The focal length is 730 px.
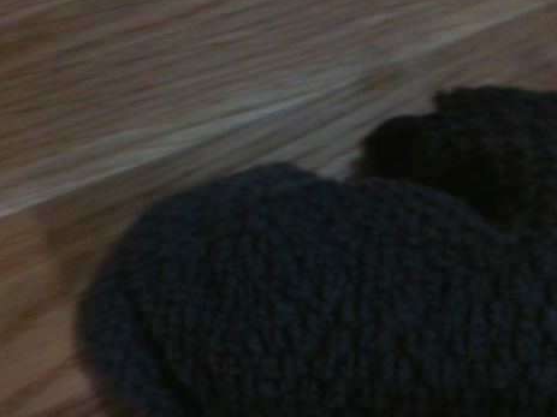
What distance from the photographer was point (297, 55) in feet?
0.66

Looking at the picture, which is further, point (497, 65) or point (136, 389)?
point (497, 65)

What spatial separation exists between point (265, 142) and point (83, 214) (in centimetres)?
5.1

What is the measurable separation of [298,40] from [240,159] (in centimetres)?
3.8

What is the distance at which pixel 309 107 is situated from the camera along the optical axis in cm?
19.7

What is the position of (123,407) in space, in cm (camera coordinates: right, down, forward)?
(-3.7, 4.8, 17.5)

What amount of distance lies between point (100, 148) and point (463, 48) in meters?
0.10

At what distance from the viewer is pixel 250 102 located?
0.20 m

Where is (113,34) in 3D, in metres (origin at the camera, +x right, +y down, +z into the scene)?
(-0.044, -0.047, 0.195)

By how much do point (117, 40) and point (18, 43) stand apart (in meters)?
0.03

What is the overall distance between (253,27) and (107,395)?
0.342 ft

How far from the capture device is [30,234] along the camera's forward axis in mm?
181

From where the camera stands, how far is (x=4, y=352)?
174mm

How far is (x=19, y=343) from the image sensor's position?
0.17 meters

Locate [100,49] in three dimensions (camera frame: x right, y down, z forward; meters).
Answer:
(-0.047, -0.042, 0.194)

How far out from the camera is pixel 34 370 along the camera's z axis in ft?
0.57

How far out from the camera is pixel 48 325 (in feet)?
0.58

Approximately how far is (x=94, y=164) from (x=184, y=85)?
32 mm

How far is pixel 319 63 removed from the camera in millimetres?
200
